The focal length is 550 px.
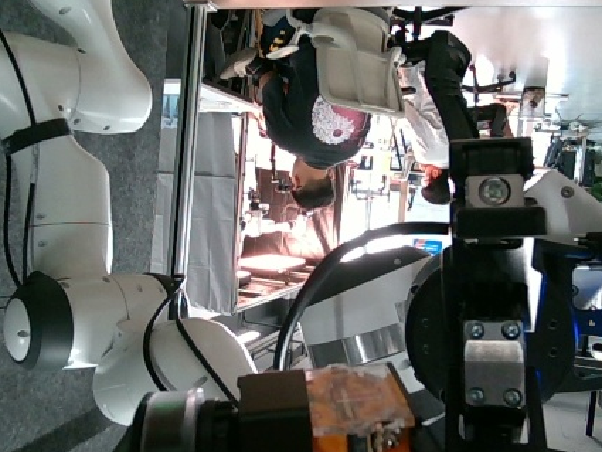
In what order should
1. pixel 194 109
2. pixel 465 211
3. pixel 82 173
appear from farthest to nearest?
pixel 194 109 > pixel 82 173 > pixel 465 211

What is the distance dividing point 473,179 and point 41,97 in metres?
0.56

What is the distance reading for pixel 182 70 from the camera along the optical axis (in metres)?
1.52

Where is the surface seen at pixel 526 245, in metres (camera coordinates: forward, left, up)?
(0.273, -0.114, -0.010)

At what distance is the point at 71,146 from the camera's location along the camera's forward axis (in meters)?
0.66

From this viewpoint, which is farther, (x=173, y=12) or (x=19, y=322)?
(x=173, y=12)

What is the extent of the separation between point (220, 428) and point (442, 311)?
0.20 m

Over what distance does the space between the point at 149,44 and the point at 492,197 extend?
133.9 cm

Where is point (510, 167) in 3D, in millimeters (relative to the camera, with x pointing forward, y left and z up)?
(268, -104, 29)

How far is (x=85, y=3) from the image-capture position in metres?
0.72

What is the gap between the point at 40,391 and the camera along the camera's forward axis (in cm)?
113.5

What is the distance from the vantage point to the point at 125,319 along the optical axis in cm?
58.7

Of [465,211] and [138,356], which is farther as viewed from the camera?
[138,356]

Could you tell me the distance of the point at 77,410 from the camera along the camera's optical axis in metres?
1.26

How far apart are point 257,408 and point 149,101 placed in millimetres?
783

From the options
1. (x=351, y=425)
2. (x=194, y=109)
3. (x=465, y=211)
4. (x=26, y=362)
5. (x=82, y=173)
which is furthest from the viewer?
(x=194, y=109)

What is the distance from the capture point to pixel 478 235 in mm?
261

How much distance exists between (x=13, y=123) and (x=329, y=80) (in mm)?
1710

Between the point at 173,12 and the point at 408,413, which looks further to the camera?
the point at 173,12

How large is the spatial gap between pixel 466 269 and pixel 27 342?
1.457ft

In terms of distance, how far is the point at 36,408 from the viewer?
1127mm

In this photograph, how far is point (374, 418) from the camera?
0.12 metres

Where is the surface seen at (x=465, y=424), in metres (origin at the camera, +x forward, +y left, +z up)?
(0.271, -0.083, -0.100)
